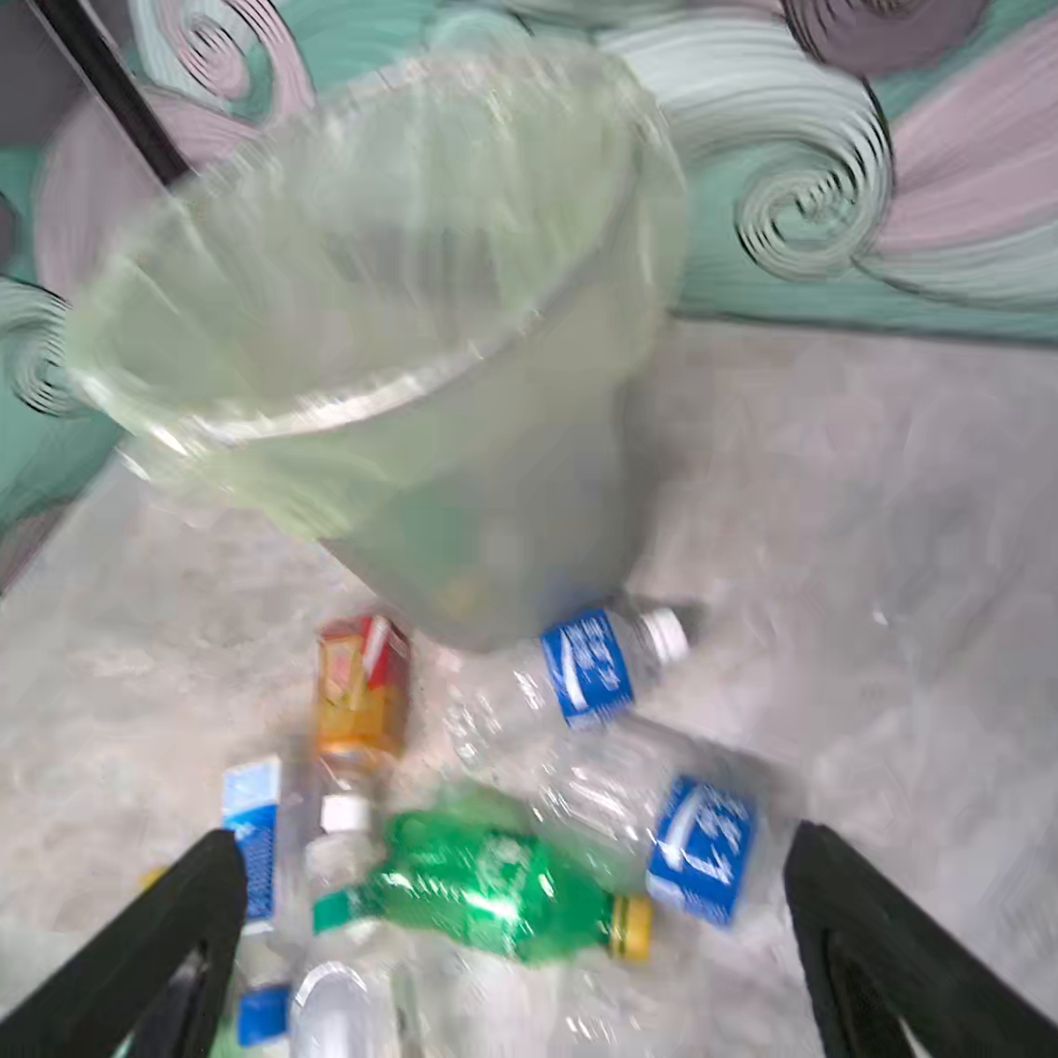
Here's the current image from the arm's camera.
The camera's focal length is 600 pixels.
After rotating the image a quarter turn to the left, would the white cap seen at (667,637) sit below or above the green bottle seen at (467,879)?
above
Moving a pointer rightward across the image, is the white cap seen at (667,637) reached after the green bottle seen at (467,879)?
yes
